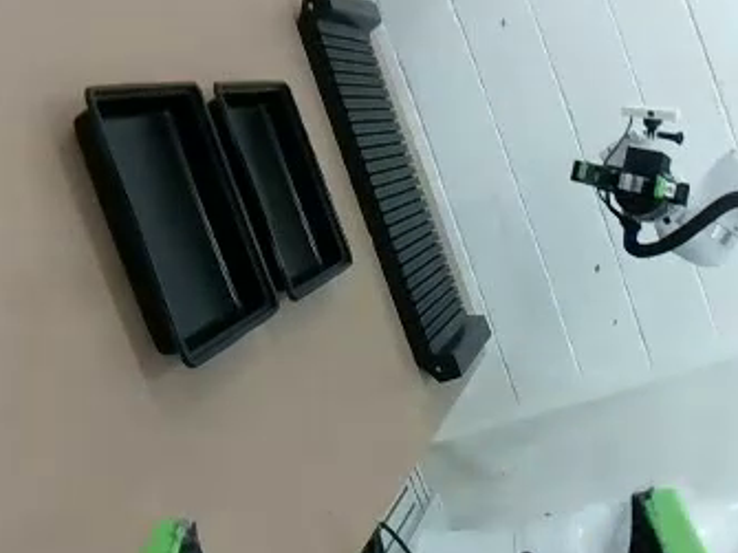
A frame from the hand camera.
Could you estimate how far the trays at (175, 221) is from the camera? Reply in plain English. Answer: Around 56 centimetres.
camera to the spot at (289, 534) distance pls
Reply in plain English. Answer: Depth: 58 centimetres.
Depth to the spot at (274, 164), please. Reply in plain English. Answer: The spot at (274, 164) sits about 73 centimetres away.
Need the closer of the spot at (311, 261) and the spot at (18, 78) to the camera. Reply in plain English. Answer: Should be the spot at (18, 78).
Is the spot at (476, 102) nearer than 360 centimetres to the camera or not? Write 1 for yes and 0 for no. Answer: 1
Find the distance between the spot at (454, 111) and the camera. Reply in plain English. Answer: I'd estimate 206 centimetres.
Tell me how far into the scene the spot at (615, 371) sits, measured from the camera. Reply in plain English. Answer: I'd estimate 206 centimetres.
